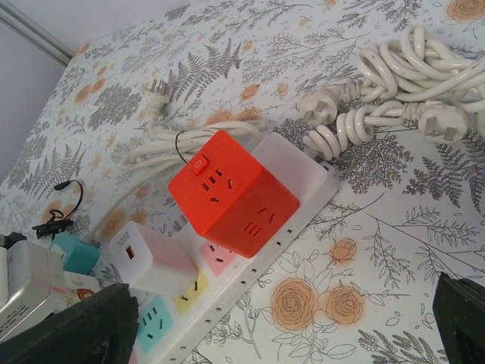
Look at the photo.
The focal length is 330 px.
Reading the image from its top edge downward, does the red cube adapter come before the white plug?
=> yes
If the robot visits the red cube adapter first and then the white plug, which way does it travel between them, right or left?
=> left
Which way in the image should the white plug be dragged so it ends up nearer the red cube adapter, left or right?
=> right
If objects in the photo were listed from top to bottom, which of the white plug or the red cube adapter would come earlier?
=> the red cube adapter
